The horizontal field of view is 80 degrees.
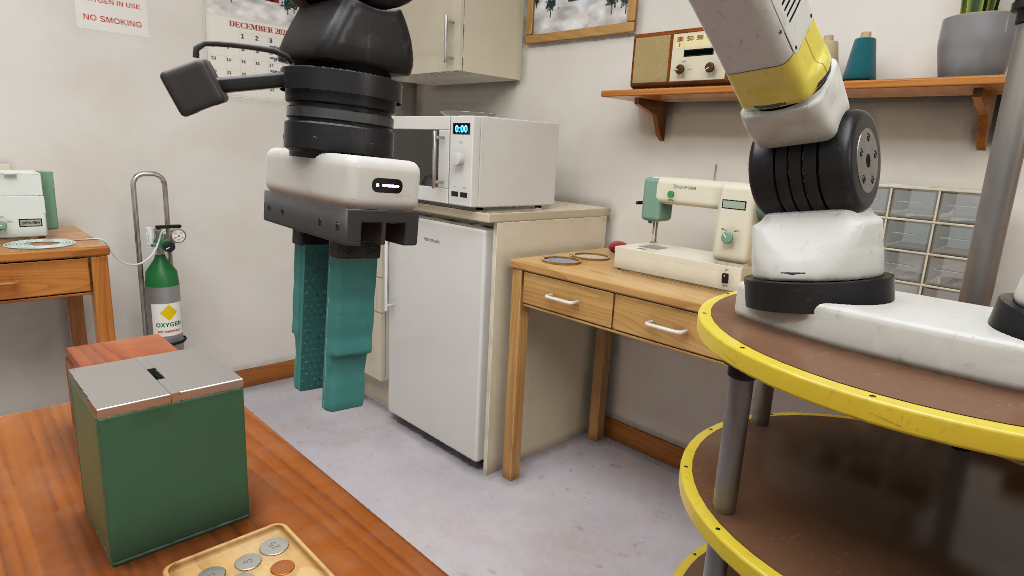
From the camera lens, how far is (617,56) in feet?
7.254

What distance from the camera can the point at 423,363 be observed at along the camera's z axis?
2267 millimetres

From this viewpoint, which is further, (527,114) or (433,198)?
(527,114)

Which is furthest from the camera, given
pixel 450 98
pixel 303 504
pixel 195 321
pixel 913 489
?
pixel 450 98

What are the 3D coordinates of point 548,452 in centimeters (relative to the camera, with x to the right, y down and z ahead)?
(13.6, 61.5, 229.8)

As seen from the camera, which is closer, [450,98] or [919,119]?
[919,119]

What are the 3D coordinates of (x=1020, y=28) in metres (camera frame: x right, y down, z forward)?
(0.628, -0.320, 0.759)

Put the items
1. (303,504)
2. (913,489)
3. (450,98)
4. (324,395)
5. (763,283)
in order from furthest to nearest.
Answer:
(450,98)
(913,489)
(763,283)
(303,504)
(324,395)

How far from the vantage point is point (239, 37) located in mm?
2460

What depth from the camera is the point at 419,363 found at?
89.98 inches

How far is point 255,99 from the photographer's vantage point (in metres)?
2.552

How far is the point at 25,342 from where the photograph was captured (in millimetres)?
2169

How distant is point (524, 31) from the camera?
2518 mm

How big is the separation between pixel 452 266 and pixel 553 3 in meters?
1.131

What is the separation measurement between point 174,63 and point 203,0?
27.0cm

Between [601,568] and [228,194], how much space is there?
2.028m

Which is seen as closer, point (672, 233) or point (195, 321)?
point (672, 233)

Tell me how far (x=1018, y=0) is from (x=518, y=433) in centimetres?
166.2

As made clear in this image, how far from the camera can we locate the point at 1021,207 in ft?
4.775

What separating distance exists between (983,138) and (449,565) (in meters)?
1.708

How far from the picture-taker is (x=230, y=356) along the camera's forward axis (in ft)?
8.810

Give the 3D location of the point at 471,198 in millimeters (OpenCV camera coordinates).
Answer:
(-125, -276, 1898)

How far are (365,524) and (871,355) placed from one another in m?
0.549
